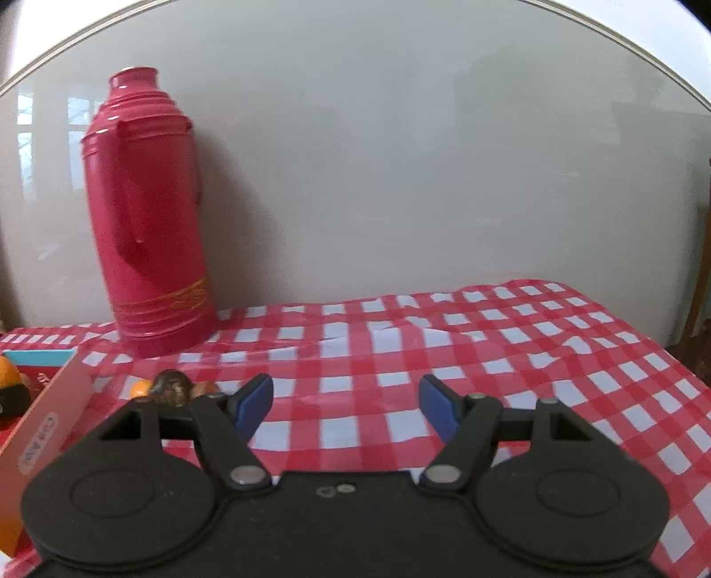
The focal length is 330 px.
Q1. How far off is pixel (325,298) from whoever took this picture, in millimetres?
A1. About 516 millimetres.

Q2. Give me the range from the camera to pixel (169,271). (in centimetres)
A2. About 34.3 centimetres.

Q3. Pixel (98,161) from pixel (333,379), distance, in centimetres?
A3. About 35.3 centimetres.

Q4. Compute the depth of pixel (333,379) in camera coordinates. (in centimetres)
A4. About 32.1 centimetres.

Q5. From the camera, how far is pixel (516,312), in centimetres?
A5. About 42.4 centimetres.

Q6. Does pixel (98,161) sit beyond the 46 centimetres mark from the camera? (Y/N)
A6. N.

